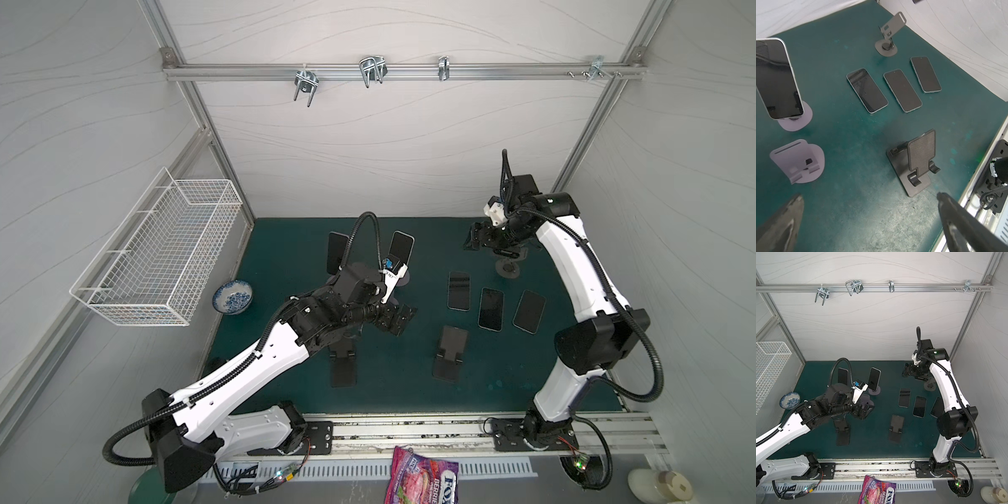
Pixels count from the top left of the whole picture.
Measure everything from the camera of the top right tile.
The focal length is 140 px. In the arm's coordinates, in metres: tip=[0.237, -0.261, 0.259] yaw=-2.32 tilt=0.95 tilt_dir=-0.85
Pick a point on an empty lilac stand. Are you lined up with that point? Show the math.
Empty lilac stand: pixel (799, 161)
Spot straight below the gripper: (854, 201)
Gap right in the picture ≈ -0.105 m
Gap up in the picture ≈ 0.060 m
Picture right, in the arm's axes = (cos(yaw), sin(yaw)) = (cos(-2.32), sin(-2.32)) = (-0.681, -0.732)
Picture up, in the arm's axes = (-sin(yaw), cos(yaw)) = (0.732, -0.681)
Move = gap right · picture right + gap up · picture up = -0.105 · (-0.681, -0.732) + 0.060 · (0.732, -0.681) = (0.115, 0.036) m
Target = tip + move = (0.237, -0.261) + (0.115, 0.036) = (0.352, -0.225) m
Length of the move = √(0.115² + 0.036²) = 0.121 m
Lined up (within 0.02 m)? 0.121 ≥ 0.02, so no
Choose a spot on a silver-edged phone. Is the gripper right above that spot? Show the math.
Silver-edged phone: pixel (770, 78)
Spot straight below the gripper: (854, 201)
Gap right in the picture ≈ -0.171 m
Gap up in the picture ≈ 0.189 m
Picture right, in the arm's axes = (cos(yaw), sin(yaw)) = (cos(-2.32), sin(-2.32)) = (-0.681, -0.732)
Picture up, in the arm's axes = (-sin(yaw), cos(yaw)) = (0.732, -0.681)
Move = gap right · picture right + gap up · picture up = -0.171 · (-0.681, -0.732) + 0.189 · (0.732, -0.681) = (0.255, -0.004) m
Target = tip + move = (0.237, -0.261) + (0.255, -0.004) = (0.492, -0.265) m
Length of the move = √(0.255² + (-0.004)²) = 0.255 m
Lined up (within 0.02 m)? 0.255 ≥ 0.02, so no
